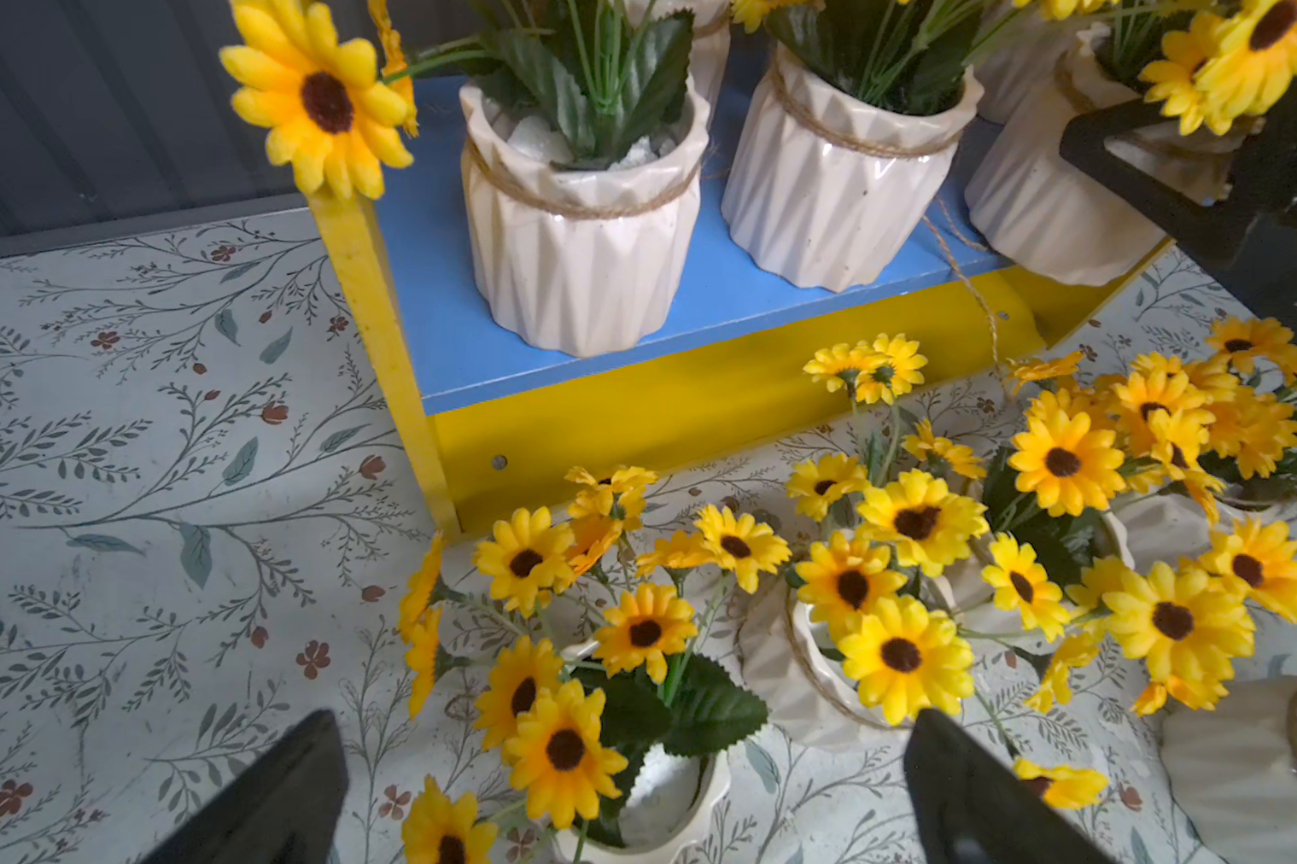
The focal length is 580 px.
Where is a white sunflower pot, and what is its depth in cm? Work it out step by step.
Pixel: (841, 168)
Opposite edges: (742, 132), (934, 194)
Apparent size = √((934 − 742)² + (194 − 132)²) = 202 px
Real size ≈ 8.5 cm
Distance from the camera = focal length × real size / apparent size = 580 × 8.5 / 202 = 24.4 cm
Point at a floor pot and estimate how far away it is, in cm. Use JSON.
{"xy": [790, 674], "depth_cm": 26.9}
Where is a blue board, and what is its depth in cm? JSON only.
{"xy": [471, 360], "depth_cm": 23.1}
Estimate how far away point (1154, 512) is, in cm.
34.2
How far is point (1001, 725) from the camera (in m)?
0.32
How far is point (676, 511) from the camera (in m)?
0.37
